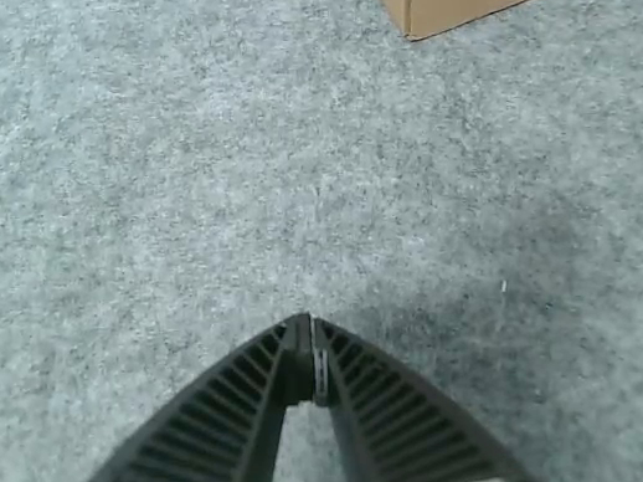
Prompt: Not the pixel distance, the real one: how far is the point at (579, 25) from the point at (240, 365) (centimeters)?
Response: 20.0 centimeters

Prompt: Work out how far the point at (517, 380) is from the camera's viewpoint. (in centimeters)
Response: 16.8 centimeters

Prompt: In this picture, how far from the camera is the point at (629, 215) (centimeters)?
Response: 18.6 centimeters

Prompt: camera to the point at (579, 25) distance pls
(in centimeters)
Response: 22.5 centimeters

